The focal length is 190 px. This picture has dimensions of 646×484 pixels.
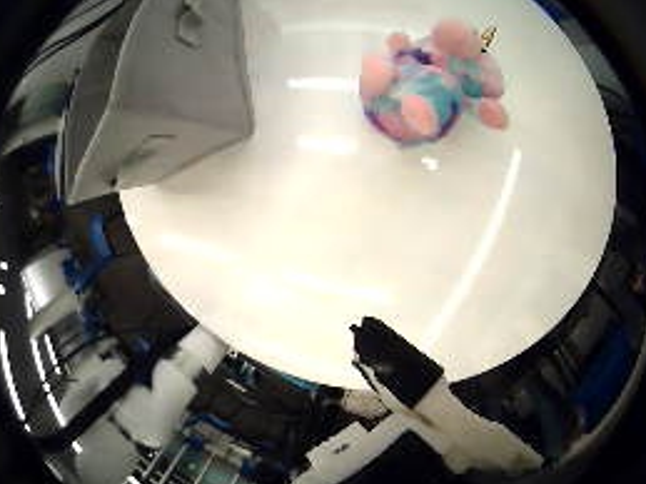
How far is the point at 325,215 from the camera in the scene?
20.9 centimetres

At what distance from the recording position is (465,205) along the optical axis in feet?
0.557

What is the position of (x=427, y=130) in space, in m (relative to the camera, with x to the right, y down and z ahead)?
(0.073, -0.078, 0.110)

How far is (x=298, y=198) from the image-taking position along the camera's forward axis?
0.210m

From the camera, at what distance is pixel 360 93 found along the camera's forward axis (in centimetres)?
12.4

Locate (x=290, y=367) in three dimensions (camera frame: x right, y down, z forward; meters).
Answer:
(-0.062, 0.241, 0.313)

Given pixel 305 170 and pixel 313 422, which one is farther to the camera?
pixel 313 422

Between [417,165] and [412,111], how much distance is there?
0.075m

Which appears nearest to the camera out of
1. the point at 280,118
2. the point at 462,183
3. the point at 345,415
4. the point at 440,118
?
the point at 440,118

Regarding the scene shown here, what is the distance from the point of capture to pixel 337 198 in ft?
0.658

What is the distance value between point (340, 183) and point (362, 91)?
0.307ft

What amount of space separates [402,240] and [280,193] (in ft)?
0.487

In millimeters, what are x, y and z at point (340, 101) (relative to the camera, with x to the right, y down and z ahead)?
(19, -146, 168)

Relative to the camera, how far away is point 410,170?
175 mm

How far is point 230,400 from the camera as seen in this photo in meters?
2.098

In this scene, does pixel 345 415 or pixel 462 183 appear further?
pixel 345 415

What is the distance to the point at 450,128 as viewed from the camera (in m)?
0.113

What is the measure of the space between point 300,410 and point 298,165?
273.5 centimetres

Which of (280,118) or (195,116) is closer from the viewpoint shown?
(195,116)

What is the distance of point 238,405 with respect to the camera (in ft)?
6.882

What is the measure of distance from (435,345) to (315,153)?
11.89 inches

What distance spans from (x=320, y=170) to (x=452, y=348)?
1.008ft

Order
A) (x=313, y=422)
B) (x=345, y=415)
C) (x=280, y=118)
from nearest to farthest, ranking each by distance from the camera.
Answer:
1. (x=280, y=118)
2. (x=313, y=422)
3. (x=345, y=415)
